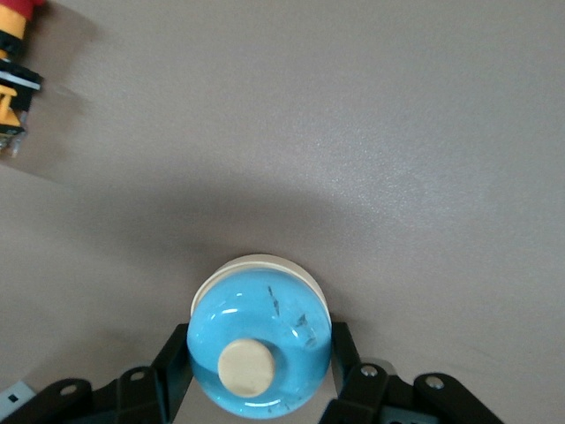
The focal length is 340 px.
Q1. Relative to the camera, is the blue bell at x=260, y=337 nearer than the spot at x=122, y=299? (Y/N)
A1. Y

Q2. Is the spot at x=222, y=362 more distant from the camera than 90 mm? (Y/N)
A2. Y

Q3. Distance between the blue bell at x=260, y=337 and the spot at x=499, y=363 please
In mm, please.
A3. 120 mm

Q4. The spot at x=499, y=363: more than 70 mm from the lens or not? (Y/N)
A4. Y

